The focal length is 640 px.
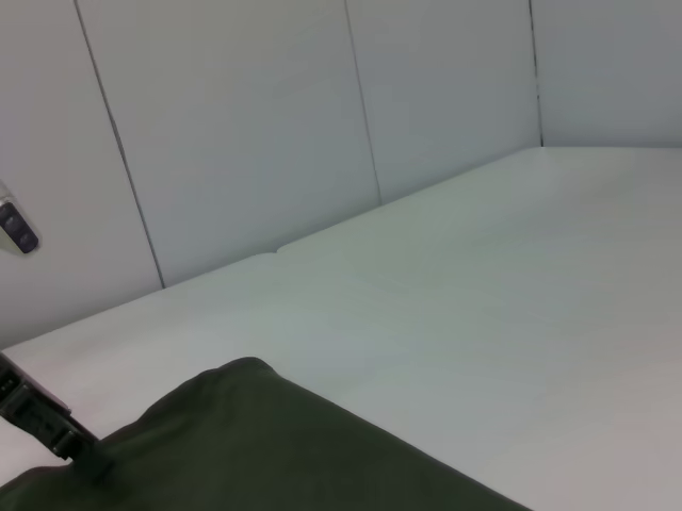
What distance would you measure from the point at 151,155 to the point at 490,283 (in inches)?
18.73

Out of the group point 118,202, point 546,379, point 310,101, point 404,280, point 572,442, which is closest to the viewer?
point 572,442

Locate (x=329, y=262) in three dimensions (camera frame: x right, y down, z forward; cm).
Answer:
(-2.3, 0.6, 85.4)

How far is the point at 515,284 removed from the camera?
26.09 inches

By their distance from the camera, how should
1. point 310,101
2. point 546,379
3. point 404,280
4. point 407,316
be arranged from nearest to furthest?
1. point 546,379
2. point 407,316
3. point 404,280
4. point 310,101

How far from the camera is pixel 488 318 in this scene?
60.0 cm

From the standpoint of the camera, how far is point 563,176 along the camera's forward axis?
3.370ft

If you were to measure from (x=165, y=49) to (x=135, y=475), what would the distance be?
1.884 ft

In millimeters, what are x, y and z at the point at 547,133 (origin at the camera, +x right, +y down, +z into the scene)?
(383, -238, 1242)

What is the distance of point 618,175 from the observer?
37.97 inches

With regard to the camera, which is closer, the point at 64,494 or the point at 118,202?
the point at 64,494

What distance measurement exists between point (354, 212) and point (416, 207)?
104 millimetres

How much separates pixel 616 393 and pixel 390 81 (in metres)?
0.729

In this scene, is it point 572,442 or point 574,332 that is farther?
point 574,332

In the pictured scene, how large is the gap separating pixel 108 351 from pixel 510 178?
691 mm

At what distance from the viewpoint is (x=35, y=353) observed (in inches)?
29.46

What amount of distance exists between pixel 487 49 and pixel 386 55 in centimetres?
22.3

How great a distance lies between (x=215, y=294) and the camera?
82.2cm

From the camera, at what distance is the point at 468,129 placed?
1172 mm

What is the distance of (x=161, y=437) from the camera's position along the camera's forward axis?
0.506 meters

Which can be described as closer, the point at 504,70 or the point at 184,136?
the point at 184,136

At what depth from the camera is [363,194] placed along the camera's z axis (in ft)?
3.512

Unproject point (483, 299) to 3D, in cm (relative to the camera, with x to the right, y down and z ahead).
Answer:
(13.5, 4.2, 64.1)
